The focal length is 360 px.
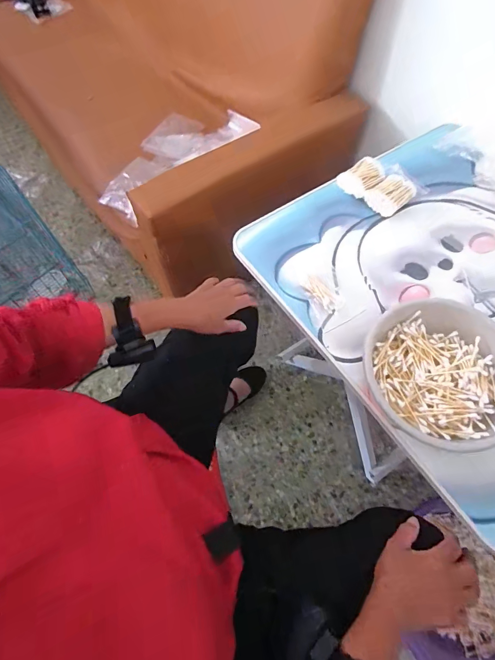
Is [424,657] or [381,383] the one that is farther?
[424,657]

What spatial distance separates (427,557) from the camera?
1.399ft

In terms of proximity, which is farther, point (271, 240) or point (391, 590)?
point (271, 240)

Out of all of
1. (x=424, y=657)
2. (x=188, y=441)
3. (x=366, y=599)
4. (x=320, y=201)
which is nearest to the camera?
(x=366, y=599)

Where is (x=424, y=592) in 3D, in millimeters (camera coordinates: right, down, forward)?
(197, 293, 402)

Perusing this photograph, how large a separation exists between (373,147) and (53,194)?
1.123 metres

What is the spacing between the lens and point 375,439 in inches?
38.60

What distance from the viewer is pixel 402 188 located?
61.6cm

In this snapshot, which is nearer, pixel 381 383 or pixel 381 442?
pixel 381 383

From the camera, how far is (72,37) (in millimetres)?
1395

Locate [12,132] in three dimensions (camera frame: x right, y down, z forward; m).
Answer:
(-0.940, -0.787, 1.399)

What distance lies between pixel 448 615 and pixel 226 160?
82.4 cm

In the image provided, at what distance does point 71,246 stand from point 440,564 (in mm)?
1274

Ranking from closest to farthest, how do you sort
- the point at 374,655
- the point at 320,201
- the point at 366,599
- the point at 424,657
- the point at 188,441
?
1. the point at 374,655
2. the point at 366,599
3. the point at 188,441
4. the point at 320,201
5. the point at 424,657

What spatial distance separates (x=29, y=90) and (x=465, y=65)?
65.46 inches

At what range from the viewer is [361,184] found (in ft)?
2.090

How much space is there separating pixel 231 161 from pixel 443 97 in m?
0.429

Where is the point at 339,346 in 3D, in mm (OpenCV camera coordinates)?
(134, 23, 520)

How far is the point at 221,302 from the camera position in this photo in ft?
1.805

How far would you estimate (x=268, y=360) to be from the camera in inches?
41.76

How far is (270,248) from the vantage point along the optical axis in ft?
1.979

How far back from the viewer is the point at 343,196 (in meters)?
0.646

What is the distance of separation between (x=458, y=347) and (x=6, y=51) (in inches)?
76.77
